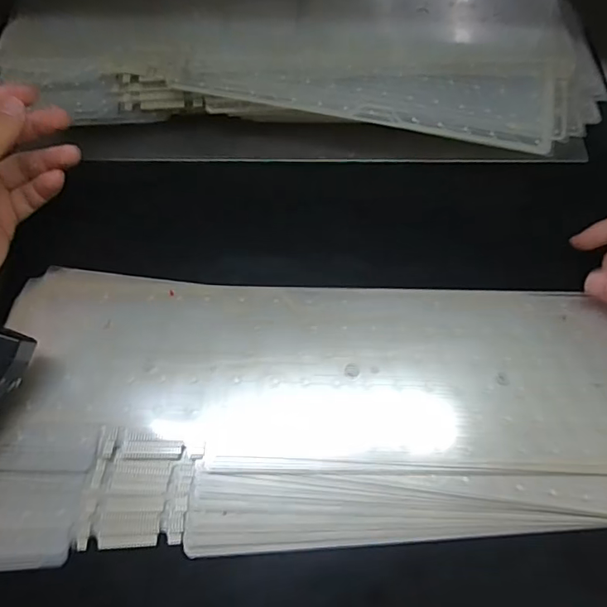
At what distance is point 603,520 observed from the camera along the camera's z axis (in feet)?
0.868

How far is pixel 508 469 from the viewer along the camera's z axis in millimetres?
274

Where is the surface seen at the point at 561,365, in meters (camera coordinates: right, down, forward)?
(0.161, 0.039, 0.297)

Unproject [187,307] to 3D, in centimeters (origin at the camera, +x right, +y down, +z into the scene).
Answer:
(-7.7, 0.3, 32.1)

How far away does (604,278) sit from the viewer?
0.295 m

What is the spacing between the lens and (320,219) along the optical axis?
361 millimetres

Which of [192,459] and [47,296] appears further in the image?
[47,296]

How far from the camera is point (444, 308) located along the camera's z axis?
31.5cm

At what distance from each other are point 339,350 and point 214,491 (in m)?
0.110

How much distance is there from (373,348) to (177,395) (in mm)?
123

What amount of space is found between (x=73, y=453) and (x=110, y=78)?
0.267 meters

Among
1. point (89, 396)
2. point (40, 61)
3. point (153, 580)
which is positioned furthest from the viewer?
point (40, 61)

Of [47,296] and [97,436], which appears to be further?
[47,296]

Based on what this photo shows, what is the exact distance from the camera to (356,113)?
34.5 centimetres

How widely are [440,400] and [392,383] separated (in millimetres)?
30

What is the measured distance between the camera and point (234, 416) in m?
0.284

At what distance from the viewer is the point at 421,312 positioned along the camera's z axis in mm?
313

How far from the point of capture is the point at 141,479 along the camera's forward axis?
0.278 m

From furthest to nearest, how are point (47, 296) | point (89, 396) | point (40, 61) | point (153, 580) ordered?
point (40, 61), point (47, 296), point (89, 396), point (153, 580)

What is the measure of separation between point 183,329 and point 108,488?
10.1cm

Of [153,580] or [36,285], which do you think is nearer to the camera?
[153,580]

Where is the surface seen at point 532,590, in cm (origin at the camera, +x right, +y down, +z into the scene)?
(12.4, 15.5, 25.7)

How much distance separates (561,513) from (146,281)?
0.293 meters
